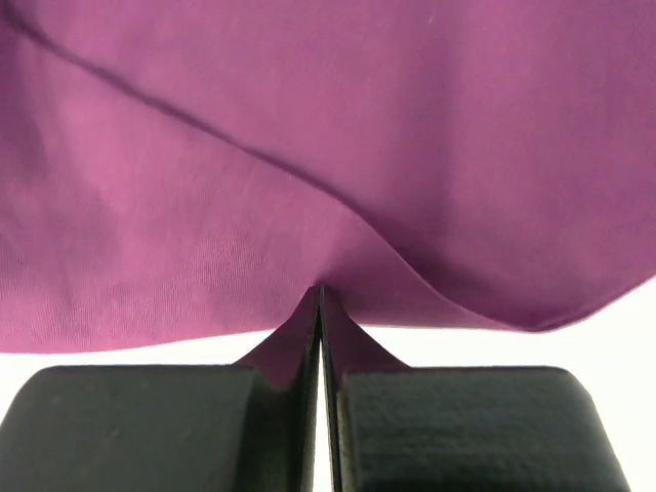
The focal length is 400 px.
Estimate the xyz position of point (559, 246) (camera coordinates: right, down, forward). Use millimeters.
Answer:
(74, 1, 123)

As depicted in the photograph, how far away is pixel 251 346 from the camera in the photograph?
6.37 inches

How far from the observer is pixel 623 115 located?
108 mm

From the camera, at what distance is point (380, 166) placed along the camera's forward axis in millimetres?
126

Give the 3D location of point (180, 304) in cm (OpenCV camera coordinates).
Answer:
(-5.3, 2.2, 14.6)

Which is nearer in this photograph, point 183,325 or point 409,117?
point 409,117

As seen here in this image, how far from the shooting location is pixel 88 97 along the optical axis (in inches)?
5.28

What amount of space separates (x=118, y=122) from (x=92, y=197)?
0.03 m

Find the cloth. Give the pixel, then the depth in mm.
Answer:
[309, 134], 126 mm

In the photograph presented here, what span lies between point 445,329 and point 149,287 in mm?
109

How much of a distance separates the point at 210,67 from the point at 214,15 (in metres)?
0.01

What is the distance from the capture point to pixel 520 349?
14.1 cm

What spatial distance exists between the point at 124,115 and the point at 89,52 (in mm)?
22

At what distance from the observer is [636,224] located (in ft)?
0.38

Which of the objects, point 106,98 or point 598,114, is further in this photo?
point 106,98

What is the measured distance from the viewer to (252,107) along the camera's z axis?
12.6 centimetres

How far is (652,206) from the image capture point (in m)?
0.11

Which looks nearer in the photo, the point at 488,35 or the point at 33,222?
the point at 488,35
